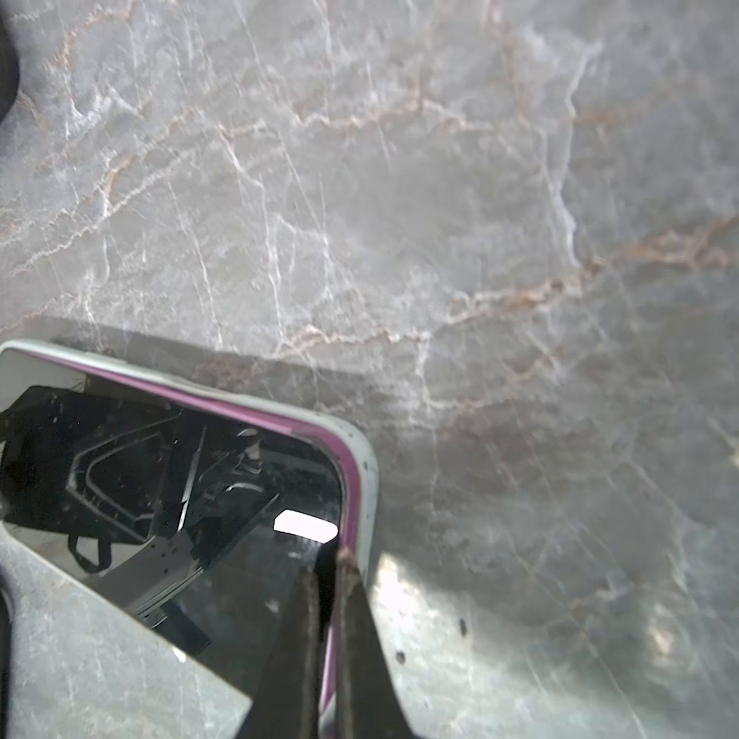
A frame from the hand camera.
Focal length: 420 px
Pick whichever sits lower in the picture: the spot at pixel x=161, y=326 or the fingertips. the fingertips
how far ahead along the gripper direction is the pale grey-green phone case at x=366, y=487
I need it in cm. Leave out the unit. 1.8
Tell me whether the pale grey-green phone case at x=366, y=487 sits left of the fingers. no
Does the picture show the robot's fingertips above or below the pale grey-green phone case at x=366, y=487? below
